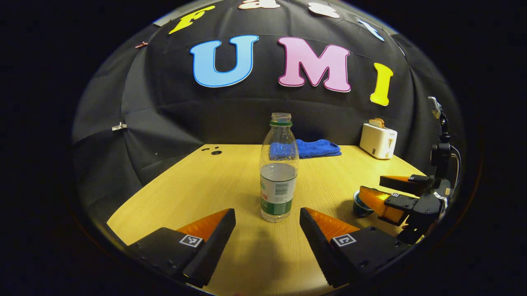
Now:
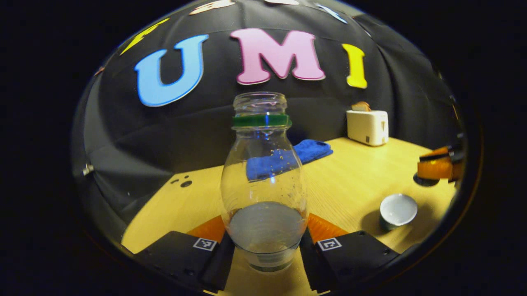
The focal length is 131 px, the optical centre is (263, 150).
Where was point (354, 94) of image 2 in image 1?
[374, 110]
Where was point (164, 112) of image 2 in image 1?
[213, 92]
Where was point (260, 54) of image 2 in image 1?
[300, 62]
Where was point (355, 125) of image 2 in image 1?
[367, 137]
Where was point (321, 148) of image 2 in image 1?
[332, 148]
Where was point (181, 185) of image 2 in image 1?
[211, 153]
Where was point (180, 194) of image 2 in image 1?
[209, 160]
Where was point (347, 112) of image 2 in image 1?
[364, 124]
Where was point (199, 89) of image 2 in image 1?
[247, 81]
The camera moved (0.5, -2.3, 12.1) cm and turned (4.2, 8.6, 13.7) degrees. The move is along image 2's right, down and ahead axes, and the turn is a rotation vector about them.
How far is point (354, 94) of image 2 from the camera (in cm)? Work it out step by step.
In image 1: (374, 110)
Lens distortion: too large to triangulate
Estimated depth ≈ 49.1 cm
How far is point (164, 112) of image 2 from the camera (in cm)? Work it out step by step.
In image 1: (213, 92)
Lens distortion: too large to triangulate
Estimated depth ≈ 36.8 cm
